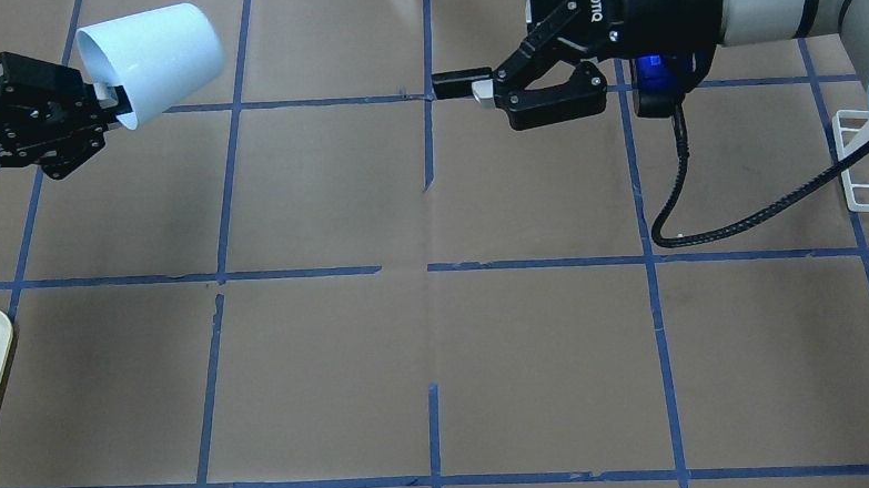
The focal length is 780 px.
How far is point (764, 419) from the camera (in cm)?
79.6
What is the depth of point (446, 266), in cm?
88.4
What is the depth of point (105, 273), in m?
0.903
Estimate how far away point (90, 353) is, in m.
0.864
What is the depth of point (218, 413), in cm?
82.8
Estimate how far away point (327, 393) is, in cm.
83.0
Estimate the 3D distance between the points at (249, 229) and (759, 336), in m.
0.584
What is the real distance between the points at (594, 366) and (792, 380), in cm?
20.3
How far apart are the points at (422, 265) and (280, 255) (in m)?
0.166
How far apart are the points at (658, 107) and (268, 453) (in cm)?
51.7
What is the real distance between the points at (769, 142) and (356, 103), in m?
0.507
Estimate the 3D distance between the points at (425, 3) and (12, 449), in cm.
74.0
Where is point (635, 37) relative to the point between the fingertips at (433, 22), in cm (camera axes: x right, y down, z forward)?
11.7, 2.3, -4.3
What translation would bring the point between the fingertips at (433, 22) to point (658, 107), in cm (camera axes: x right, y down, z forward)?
15.3, 4.8, 2.7
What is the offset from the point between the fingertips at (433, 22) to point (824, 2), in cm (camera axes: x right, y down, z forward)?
21.4, 1.2, -7.0
